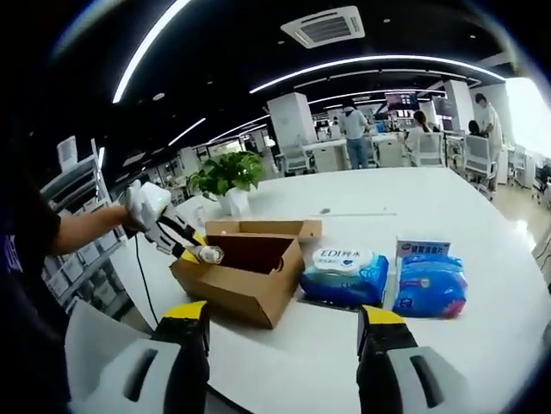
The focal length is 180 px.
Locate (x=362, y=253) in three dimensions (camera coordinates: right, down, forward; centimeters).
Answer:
(13.3, 5.2, 28.8)

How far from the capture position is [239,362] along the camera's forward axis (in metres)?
0.222

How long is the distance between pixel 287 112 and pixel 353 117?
317.0 centimetres

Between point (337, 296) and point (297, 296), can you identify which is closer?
point (337, 296)

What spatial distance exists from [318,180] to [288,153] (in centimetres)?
265.8

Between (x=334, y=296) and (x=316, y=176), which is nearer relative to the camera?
(x=334, y=296)

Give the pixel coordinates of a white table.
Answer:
(482, 337)

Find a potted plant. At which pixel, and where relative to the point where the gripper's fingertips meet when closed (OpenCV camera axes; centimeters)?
(232, 184), offset (-24.5, -22.5, 64.4)

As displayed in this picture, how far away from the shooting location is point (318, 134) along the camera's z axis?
198.99 inches

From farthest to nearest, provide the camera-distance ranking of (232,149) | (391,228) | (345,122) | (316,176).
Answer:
(232,149), (345,122), (316,176), (391,228)

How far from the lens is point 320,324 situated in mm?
261

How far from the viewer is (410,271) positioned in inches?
8.82

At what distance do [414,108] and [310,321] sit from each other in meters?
3.539

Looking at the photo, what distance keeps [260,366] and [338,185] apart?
2.647 feet

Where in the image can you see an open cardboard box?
[245,289]

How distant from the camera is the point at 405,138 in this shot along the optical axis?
2161mm

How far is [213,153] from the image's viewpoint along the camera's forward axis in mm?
5157

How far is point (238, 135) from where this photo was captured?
17.329ft

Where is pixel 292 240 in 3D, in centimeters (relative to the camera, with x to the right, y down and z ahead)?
(1.5, 3.5, 35.6)

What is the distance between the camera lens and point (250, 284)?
0.392m
